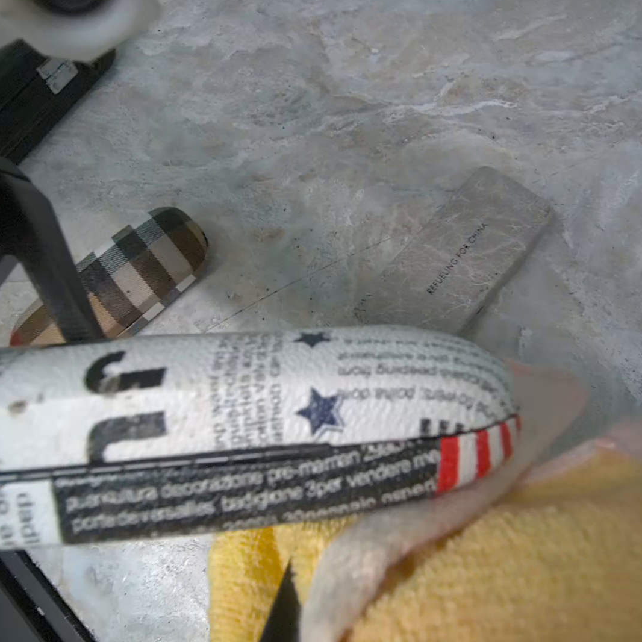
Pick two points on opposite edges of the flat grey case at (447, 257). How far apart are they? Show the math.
Real span ≈ 7.1 cm
Edges: (420, 231), (493, 301)
Span in the image = √((493 - 420)² + (301 - 231)²) = 101 px
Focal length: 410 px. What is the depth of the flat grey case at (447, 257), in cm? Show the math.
Distance = focal length × real span / span in the image = 410 × 7.1 / 101 = 28.8 cm
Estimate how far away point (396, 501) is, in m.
0.080
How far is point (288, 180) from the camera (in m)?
0.370
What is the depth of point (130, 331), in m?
0.316
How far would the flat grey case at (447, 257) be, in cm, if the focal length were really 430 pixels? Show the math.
Distance = focal length × real span / span in the image = 430 × 7.1 / 101 = 30.2 cm
